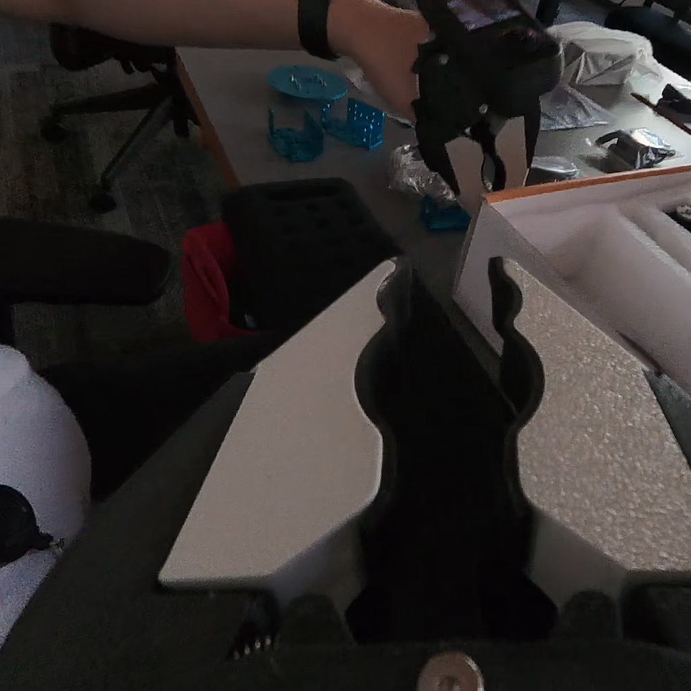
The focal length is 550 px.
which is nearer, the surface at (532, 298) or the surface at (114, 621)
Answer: the surface at (114, 621)
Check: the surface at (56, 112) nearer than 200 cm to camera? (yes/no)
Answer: yes
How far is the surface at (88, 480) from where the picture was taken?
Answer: 38.7 cm
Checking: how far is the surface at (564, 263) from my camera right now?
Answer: 36.5 cm
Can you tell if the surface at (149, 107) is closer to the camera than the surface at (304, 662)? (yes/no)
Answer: no
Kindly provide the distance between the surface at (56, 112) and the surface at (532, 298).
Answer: 191.3 cm
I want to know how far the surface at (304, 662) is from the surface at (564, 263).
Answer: 36.1 cm
